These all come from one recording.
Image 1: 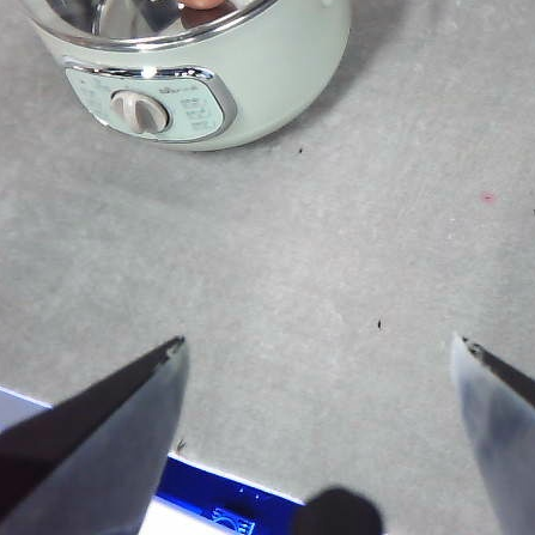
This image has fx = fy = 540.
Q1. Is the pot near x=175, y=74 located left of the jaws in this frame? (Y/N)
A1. Y

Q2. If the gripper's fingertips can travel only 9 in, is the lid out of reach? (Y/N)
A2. Y

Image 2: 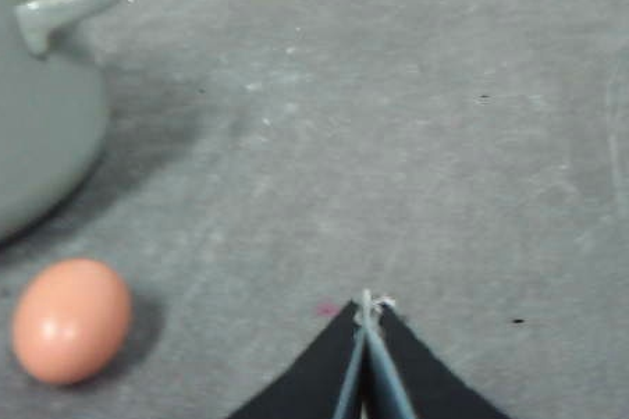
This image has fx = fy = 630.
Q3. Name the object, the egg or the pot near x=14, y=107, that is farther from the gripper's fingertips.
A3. The pot

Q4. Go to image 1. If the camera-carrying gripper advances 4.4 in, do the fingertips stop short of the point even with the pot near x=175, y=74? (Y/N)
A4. Y

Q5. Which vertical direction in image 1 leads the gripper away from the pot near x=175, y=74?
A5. Down

